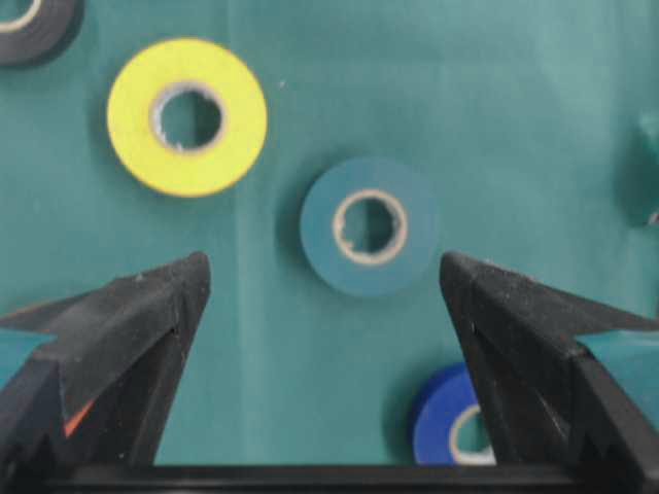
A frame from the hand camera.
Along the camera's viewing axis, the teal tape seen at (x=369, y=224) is 35.1 cm out.
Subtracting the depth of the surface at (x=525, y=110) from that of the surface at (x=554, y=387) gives -25.5 cm.
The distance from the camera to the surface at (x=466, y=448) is 36.3 cm.
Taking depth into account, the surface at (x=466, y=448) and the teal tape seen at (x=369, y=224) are 13.6 cm apart.
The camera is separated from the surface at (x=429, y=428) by 34.2 cm.
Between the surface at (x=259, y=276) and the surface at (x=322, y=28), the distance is 13.4 cm.
